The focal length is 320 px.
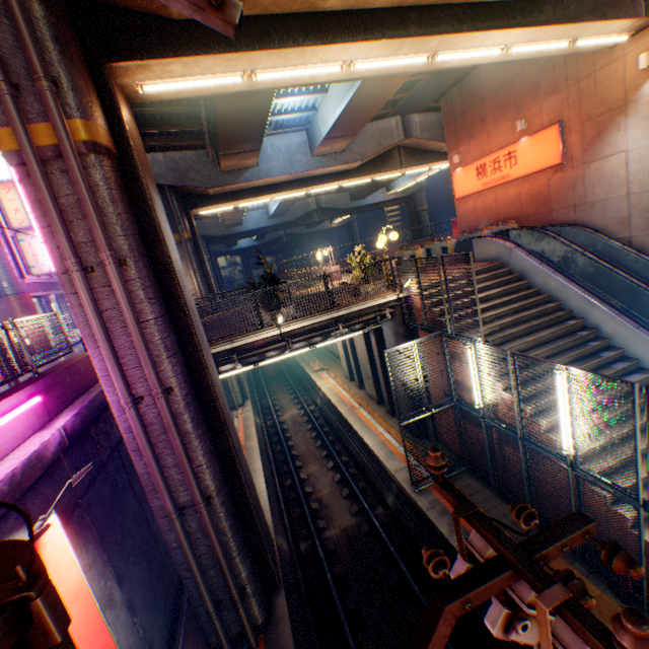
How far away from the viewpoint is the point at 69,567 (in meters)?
4.30

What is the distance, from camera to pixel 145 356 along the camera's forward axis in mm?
5887

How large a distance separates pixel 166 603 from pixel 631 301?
631 inches

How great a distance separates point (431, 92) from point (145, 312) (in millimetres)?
21459

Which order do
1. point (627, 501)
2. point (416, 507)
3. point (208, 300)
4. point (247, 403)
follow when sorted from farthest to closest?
point (247, 403)
point (208, 300)
point (416, 507)
point (627, 501)

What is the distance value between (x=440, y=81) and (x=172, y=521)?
23605mm

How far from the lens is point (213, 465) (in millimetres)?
7008

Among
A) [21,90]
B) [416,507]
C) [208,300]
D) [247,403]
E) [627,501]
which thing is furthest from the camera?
[247,403]

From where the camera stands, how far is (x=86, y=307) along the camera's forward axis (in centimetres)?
554

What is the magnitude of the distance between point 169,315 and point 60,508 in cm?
371

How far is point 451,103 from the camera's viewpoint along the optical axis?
715 inches

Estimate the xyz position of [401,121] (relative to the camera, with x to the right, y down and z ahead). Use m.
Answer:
(4.94, -13.13, 20.95)

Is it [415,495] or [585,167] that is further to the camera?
[585,167]

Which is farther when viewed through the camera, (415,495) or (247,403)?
(247,403)

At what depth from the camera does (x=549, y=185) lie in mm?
14367

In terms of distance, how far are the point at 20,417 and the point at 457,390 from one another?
10.9 metres

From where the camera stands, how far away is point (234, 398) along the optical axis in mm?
20484

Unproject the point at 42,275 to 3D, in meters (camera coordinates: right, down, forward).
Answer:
(-21.98, -3.83, 25.25)

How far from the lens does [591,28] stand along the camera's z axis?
9289 millimetres

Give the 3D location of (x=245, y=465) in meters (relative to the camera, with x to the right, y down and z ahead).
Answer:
(-2.12, 3.81, 8.74)

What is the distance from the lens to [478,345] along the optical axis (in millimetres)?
9555

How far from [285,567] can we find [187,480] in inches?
225

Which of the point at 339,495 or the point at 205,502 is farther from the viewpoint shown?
the point at 339,495
